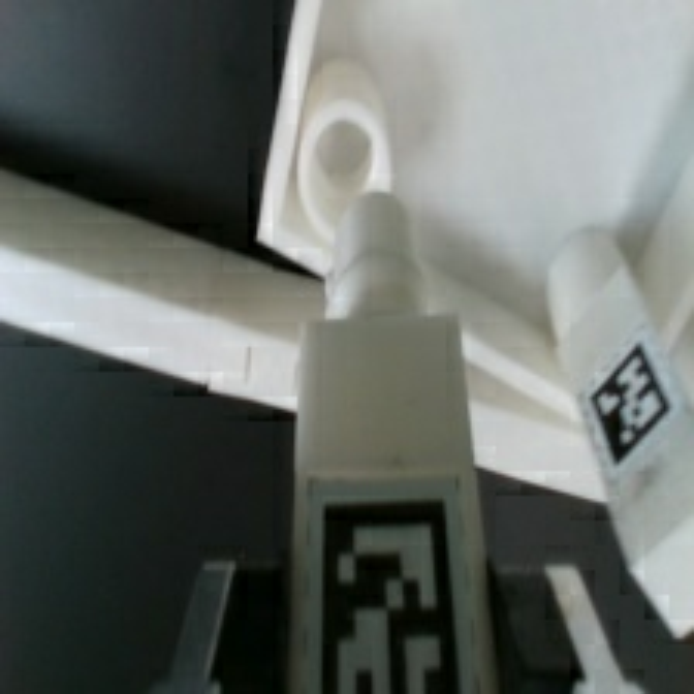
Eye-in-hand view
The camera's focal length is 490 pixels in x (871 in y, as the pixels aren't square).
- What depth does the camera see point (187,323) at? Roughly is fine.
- About 8 inches.
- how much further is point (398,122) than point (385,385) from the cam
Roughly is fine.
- About 4 inches.
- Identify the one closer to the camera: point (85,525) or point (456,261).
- Point (456,261).
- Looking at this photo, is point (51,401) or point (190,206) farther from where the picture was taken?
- Point (51,401).
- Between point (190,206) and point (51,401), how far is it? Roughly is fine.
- About 4 inches.
